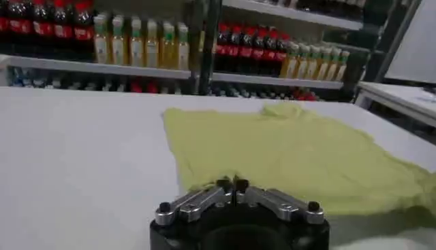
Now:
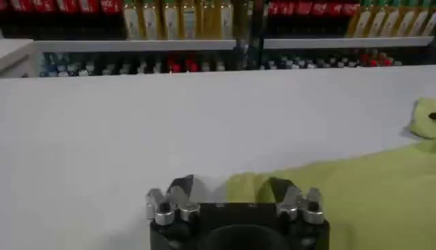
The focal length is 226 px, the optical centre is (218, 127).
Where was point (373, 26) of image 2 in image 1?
[299, 70]
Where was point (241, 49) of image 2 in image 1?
[195, 79]
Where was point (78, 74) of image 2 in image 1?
[44, 87]
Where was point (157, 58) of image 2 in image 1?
[122, 80]
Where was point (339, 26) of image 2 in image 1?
[274, 68]
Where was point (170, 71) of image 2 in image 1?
[132, 93]
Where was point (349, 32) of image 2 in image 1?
[282, 73]
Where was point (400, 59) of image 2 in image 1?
[324, 97]
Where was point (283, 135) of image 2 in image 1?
[196, 135]
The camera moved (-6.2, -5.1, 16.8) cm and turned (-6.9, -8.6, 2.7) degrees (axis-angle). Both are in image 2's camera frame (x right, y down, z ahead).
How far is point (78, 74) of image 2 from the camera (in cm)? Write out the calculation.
In image 1: (44, 87)
Lens distortion: small
Without the rotation = (44, 87) rotated by (6.9, 8.6, -2.7) degrees = (87, 70)
Disparity in x = 87 - 78 = 9 px, too small to triangulate
Estimated depth ≈ 91.2 cm
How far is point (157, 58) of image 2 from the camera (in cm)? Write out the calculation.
In image 1: (122, 80)
Lens distortion: small
Without the rotation = (122, 80) rotated by (6.9, 8.6, -2.7) degrees = (155, 58)
Disparity in x = 155 - 157 = -2 px, too small to triangulate
Estimated depth ≈ 109.2 cm
